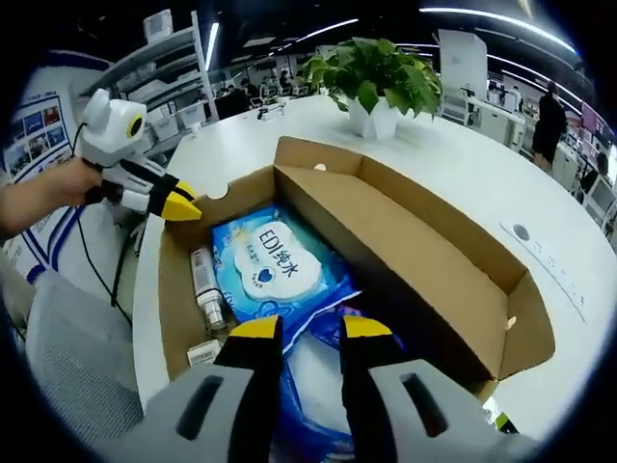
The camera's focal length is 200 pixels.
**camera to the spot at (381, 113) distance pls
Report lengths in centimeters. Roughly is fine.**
The camera is 45 cm from the spot at (381, 113).

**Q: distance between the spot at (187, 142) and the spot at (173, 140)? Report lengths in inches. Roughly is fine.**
Somewhere around 40 in.

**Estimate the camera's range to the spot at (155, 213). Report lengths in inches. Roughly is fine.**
Maybe 7 in.

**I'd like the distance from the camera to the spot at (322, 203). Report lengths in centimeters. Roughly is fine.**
About 17 cm.

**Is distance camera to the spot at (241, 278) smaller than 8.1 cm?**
no

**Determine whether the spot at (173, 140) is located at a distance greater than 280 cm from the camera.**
no

